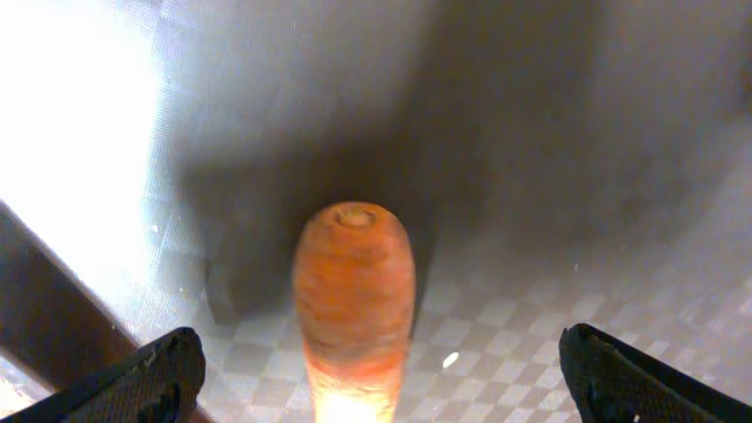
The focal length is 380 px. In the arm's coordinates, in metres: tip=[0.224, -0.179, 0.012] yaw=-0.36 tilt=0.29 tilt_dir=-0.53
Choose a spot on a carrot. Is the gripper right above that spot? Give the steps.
Carrot: pixel (354, 275)
Where the gripper would land: (374, 346)
Gap right in the image ~ -0.003 m
Gap up in the image ~ 0.019 m
Image right, in the arm's axes = (cos(yaw), sin(yaw)) = (cos(-0.36), sin(-0.36)) = (0.936, -0.352)
Image up, in the arm's axes = (-sin(yaw), cos(yaw)) = (0.352, 0.936)
Move = gap right * image right + gap up * image up = -0.003 * (0.936, -0.352) + 0.019 * (0.352, 0.936) = (0.004, 0.019) m
Goal = tip + move = (0.224, -0.179) + (0.004, 0.019) = (0.228, -0.160) m
Length of the move = sqrt(0.004**2 + 0.019**2) = 0.019 m
Lined up (within 0.02 m)? 0.019 < 0.02, so yes
